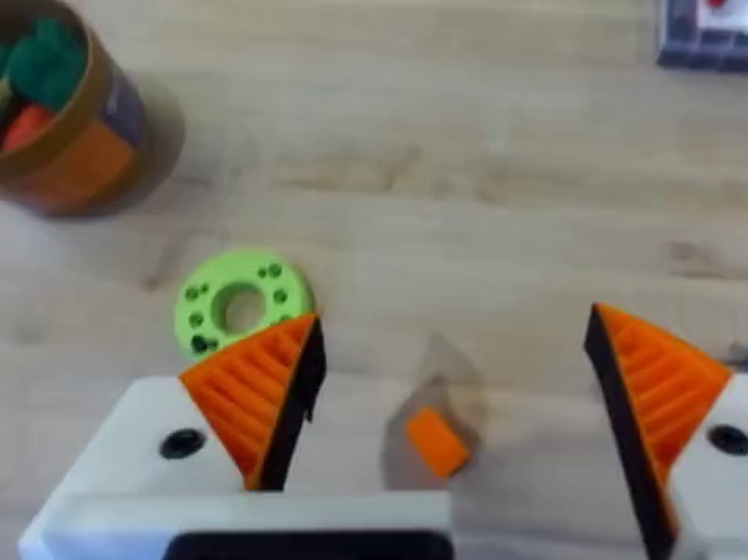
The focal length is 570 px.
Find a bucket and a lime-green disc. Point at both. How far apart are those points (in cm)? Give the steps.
Bucket: at (71, 171), depth ≈ 37.3 cm
Lime-green disc: at (245, 269), depth ≈ 39.0 cm
Offset in the image plane ≈ 12.5 cm
Depth offset = 39.0 − 37.3 = 1.7 cm
Straight-line distance = √(offset in the image plane² + depth offset²) = √(12.5² + 1.7²) = 12.6 cm
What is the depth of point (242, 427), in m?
0.129
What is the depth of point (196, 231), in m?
0.421
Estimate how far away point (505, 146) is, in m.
0.435
